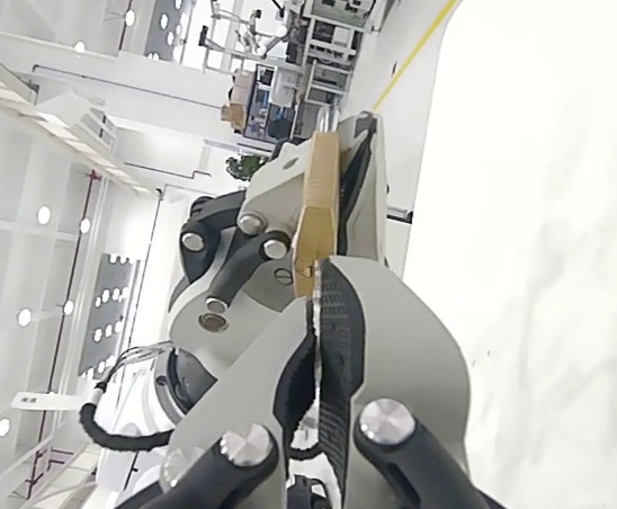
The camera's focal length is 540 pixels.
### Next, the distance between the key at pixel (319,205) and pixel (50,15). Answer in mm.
5891 millimetres.

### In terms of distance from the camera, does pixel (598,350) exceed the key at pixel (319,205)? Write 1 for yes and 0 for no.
1

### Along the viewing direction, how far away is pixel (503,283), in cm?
34.4 centimetres.

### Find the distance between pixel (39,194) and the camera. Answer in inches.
219.7 inches.

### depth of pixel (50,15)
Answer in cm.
503.5 centimetres.

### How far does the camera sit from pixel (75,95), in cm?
466.8 centimetres.

